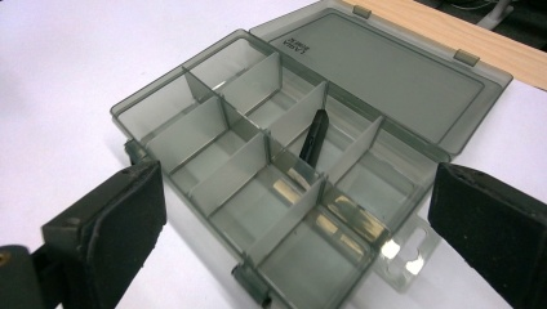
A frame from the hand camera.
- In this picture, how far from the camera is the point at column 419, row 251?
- roughly 147 millimeters
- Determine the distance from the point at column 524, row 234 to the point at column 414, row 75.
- roughly 223 millimeters
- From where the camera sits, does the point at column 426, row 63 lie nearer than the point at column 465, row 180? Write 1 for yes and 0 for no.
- 0
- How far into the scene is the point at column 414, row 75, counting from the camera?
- roughly 253 millimeters
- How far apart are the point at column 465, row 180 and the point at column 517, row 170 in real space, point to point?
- roughly 182 millimeters
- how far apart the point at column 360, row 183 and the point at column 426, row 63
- roughly 145 millimeters
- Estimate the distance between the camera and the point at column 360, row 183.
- roughly 204 millimeters
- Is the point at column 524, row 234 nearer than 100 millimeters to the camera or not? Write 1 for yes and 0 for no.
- 1
